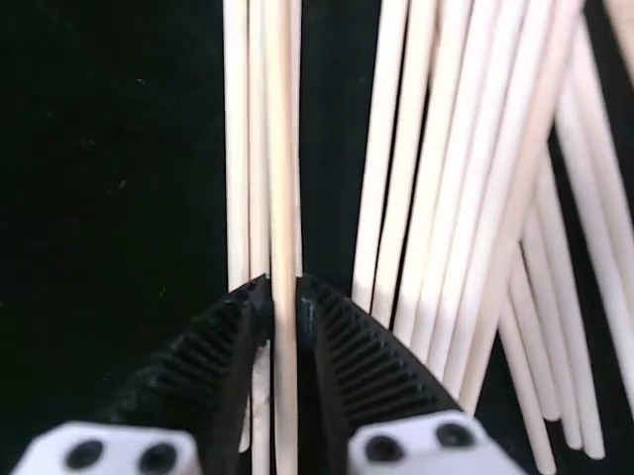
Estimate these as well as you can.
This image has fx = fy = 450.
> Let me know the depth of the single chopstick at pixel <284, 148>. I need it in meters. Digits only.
0.116
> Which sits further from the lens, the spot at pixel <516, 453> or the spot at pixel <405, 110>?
spot at pixel <516, 453>
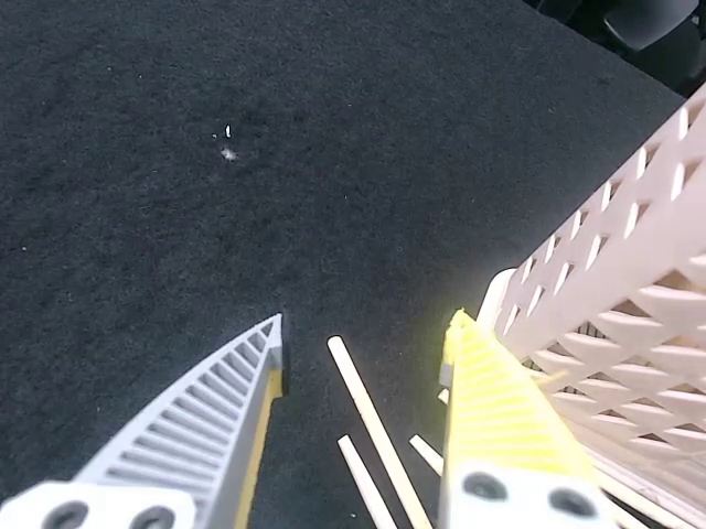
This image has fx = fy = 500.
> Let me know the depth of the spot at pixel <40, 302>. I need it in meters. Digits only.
0.176
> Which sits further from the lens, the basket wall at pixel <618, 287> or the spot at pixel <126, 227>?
spot at pixel <126, 227>
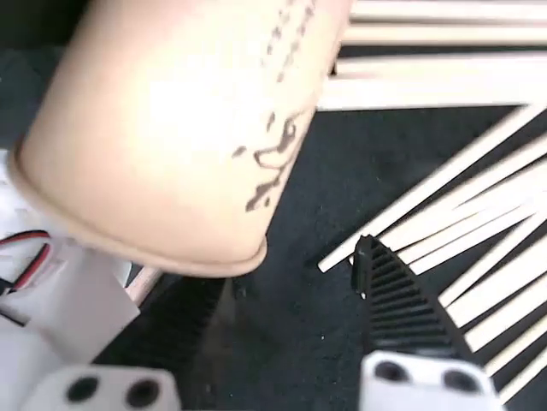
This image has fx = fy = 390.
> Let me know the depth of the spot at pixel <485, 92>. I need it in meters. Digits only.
0.157
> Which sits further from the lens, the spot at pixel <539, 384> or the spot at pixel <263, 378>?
spot at pixel <539, 384>
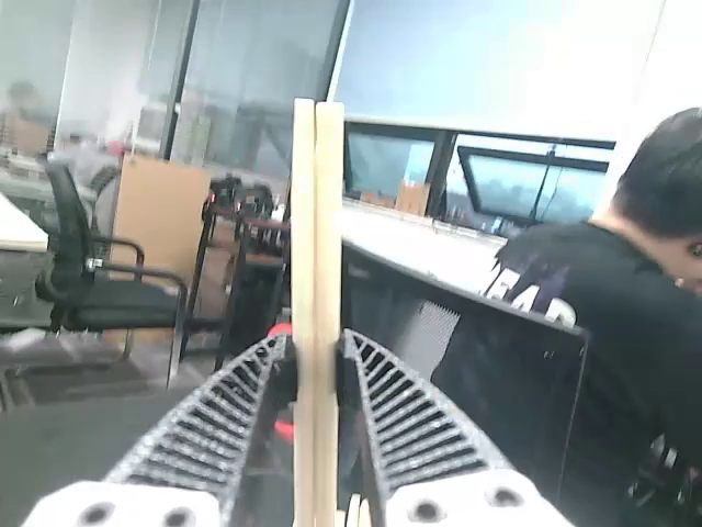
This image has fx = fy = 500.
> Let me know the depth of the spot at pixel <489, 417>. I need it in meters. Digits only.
0.588
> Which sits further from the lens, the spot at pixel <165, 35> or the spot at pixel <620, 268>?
spot at pixel <165, 35>
